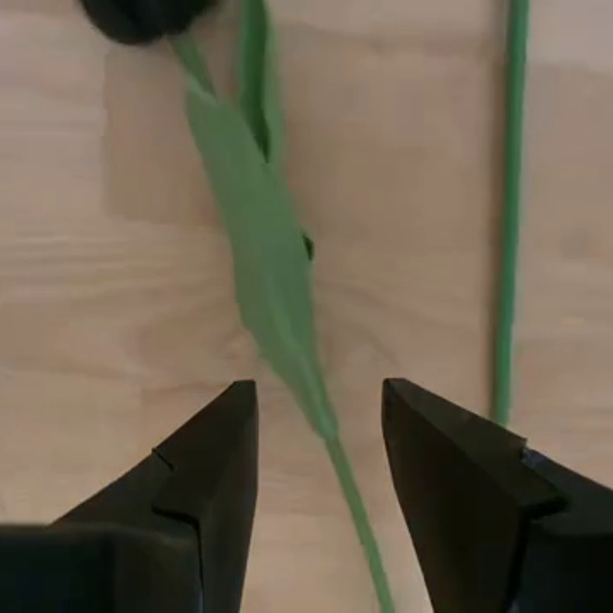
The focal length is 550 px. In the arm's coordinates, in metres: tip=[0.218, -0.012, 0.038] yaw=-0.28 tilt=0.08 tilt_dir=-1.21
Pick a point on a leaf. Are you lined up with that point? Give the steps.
Leaf: at (269, 271)
Spot straight below the gripper: (295, 315)
Error right in the image ≈ -0.008 m
Error up in the image ≈ 0.012 m
Image right, in the arm's axes = (cos(yaw), sin(yaw)) = (cos(-0.28), sin(-0.28)) = (0.961, -0.276)
Image up, in the arm's axes = (-sin(yaw), cos(yaw)) = (0.276, 0.961)
Move = error right * image right + error up * image up = -0.008 * (0.961, -0.276) + 0.012 * (0.276, 0.961) = (-0.004, 0.014) m
Goal = tip + move = (0.218, -0.012) + (-0.004, 0.014) = (0.214, 0.002) m
Distance to move = sqrt((-0.004)^2 + 0.014^2) = 0.015 m
Lined up (within 0.02 m)? 0.015 < 0.02, so yes
